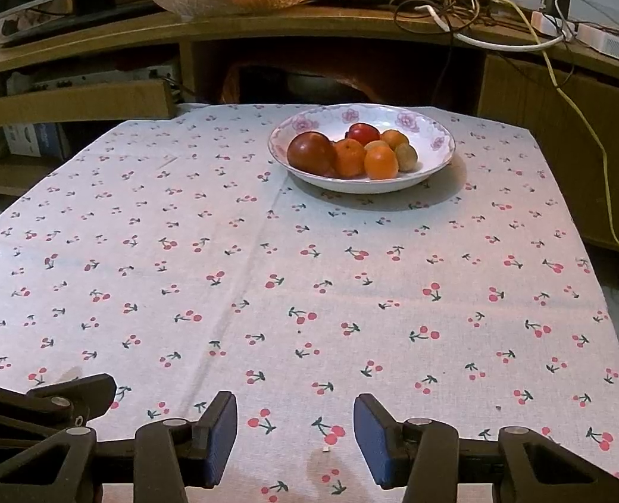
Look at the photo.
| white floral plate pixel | (438, 145) |
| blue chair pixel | not in the image |
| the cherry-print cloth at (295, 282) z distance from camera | 12 inches |
